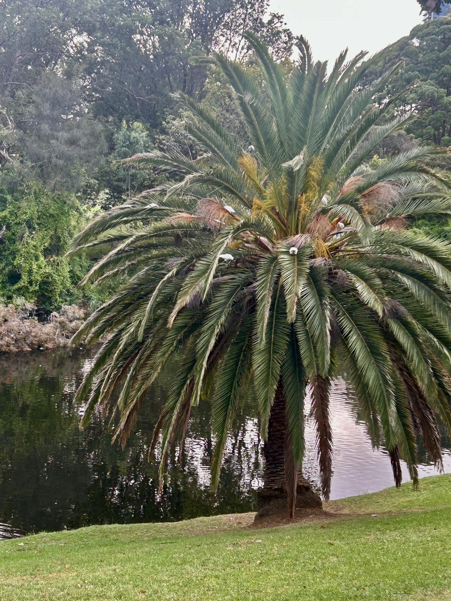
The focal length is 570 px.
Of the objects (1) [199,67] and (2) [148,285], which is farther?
(1) [199,67]

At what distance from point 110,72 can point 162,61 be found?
190 inches

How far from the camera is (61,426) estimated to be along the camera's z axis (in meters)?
20.0

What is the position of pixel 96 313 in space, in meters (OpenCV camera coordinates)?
(-2.44, 0.25, 10.74)

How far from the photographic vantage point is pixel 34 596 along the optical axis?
246 inches

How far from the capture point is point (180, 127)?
1048cm

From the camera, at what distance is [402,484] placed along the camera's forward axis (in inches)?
555

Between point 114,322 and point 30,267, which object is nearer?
point 114,322

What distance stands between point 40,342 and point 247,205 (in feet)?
90.4

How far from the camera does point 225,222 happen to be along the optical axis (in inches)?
403

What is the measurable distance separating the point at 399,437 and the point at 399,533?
133cm

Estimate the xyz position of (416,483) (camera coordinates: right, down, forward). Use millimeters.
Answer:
(3009, 2883, 8953)

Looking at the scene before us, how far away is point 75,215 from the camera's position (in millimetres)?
41281

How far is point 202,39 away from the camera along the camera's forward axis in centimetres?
5394

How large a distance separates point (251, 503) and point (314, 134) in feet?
29.3

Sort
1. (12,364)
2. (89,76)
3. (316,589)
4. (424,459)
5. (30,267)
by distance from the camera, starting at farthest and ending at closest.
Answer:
1. (89,76)
2. (30,267)
3. (12,364)
4. (424,459)
5. (316,589)

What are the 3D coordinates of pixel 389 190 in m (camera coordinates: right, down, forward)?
(2.65, -1.78, 9.20)

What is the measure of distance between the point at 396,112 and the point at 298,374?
37.9 m

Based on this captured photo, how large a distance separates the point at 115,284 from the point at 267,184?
97.6ft

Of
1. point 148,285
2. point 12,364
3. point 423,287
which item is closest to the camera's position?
point 423,287

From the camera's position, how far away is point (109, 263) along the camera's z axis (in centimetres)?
1082

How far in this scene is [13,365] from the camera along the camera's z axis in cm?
3109
